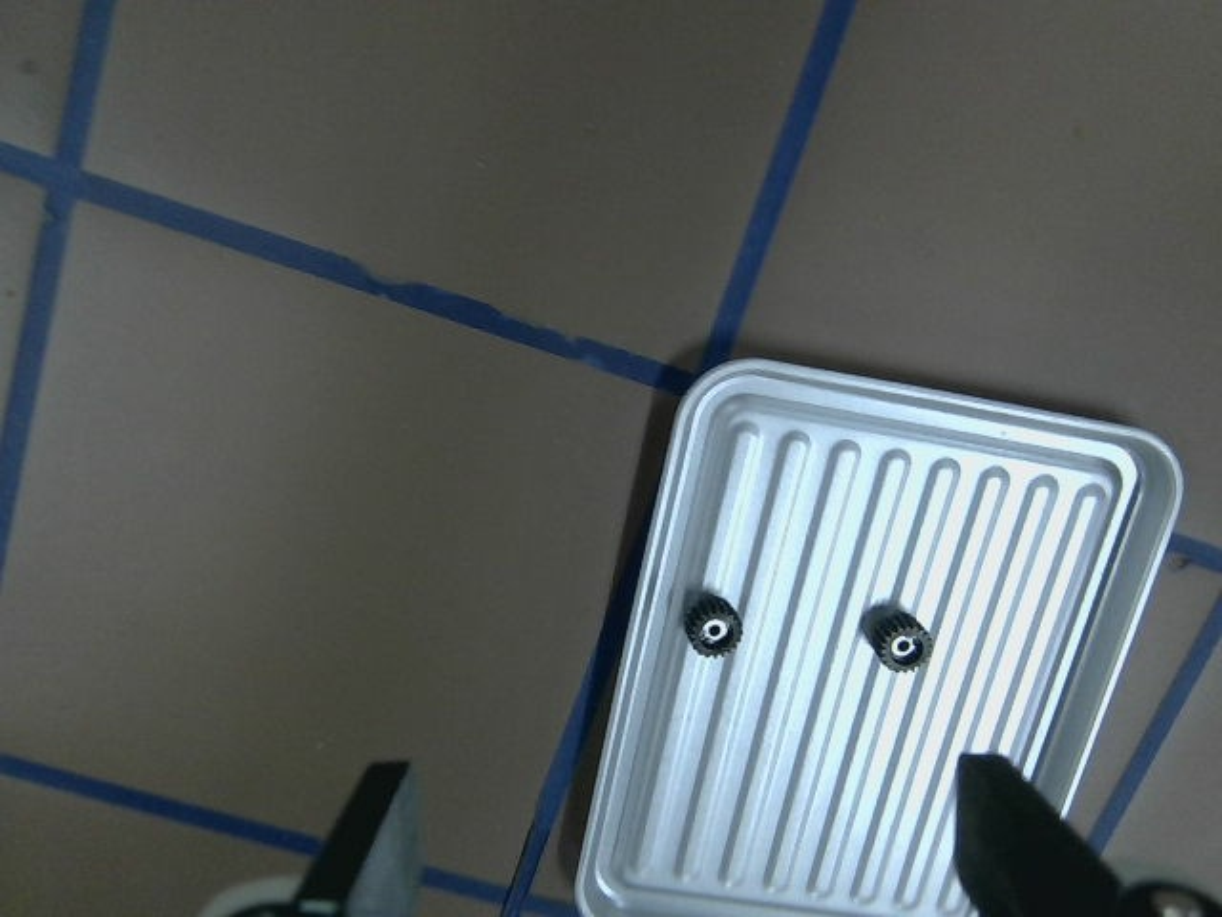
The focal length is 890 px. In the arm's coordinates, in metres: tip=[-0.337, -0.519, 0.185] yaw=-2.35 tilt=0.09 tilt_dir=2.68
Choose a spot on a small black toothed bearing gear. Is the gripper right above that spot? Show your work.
Small black toothed bearing gear: at (711, 621)
Going straight down, the gripper lands at: (632, 511)
Error right in the image ≈ 0.029 m
Error up in the image ≈ -0.041 m
Image right, in the arm's axes = (cos(yaw), sin(yaw)) = (cos(-2.35), sin(-2.35)) = (-0.703, -0.711)
Image up, in the arm's axes = (-sin(yaw), cos(yaw)) = (0.711, -0.703)
Move = error right × image right + error up × image up = 0.029 × (-0.703, -0.711) + (-0.041) × (0.711, -0.703) = (-0.050, 0.008) m
Target = tip + move = (-0.337, -0.519) + (-0.050, 0.008) = (-0.387, -0.511) m
Length of the move = √((-0.050)² + 0.008²) = 0.051 m
Lined up (within 0.02 m)? 0.051 ≥ 0.02, so no
